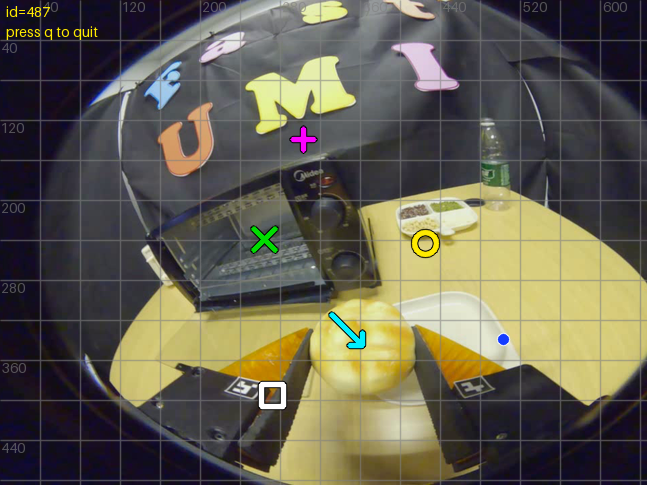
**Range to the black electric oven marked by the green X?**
The depth is 46.7 centimeters.

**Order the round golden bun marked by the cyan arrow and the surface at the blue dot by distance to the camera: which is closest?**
Looks like the round golden bun marked by the cyan arrow.

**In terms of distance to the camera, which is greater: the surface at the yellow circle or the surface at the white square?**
The more distant is the surface at the yellow circle.

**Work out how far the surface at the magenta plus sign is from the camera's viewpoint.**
That's 62.6 centimeters.

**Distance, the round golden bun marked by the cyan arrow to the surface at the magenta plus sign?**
Straight line: 69.2 centimeters.

